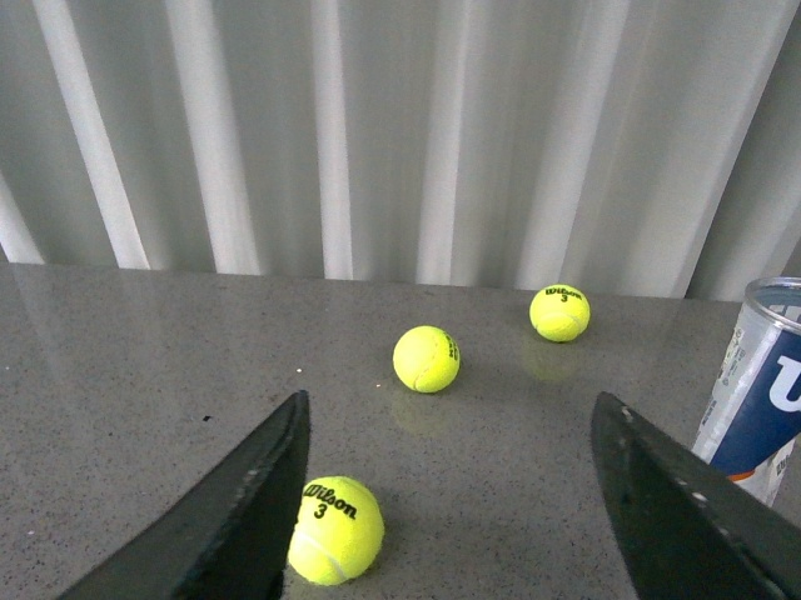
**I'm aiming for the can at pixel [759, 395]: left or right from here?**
right

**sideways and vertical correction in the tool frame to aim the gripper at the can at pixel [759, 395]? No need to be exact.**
right: 196 mm; down: 115 mm

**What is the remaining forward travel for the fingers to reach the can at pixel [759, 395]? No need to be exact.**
around 142 mm

